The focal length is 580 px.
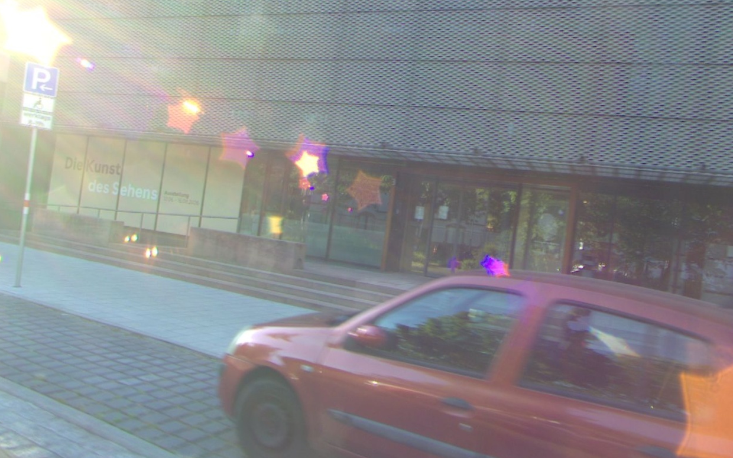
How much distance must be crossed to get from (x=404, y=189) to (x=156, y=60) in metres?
8.17

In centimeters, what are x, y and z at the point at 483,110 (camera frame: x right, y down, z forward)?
(259, -252, 1290)

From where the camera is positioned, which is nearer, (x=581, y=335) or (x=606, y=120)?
(x=581, y=335)

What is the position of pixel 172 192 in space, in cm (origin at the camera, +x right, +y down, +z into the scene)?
(-566, -103, 1715)

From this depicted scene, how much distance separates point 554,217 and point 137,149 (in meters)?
12.3

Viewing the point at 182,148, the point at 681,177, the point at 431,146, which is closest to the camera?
the point at 681,177

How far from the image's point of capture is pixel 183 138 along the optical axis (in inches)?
595

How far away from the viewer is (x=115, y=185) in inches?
710

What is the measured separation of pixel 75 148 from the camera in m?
18.8

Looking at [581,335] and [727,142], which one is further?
[727,142]

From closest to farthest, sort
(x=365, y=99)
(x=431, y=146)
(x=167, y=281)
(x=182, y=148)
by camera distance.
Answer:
(x=167, y=281) → (x=431, y=146) → (x=365, y=99) → (x=182, y=148)

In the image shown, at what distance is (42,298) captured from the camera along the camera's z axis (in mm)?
8014

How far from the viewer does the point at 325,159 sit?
1582 cm

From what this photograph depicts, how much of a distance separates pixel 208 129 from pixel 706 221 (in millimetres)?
17365

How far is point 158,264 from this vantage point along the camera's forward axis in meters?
12.6

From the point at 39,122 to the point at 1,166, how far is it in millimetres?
12624

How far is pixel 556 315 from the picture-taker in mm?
3001

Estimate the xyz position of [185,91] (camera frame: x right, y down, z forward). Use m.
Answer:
(-5.00, -3.65, 16.19)

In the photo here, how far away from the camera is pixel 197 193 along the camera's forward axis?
16749 millimetres

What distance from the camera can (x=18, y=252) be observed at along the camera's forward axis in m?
13.3

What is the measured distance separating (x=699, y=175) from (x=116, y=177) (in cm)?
1569

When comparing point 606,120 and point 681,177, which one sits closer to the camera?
point 681,177

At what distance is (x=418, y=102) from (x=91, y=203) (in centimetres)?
1113
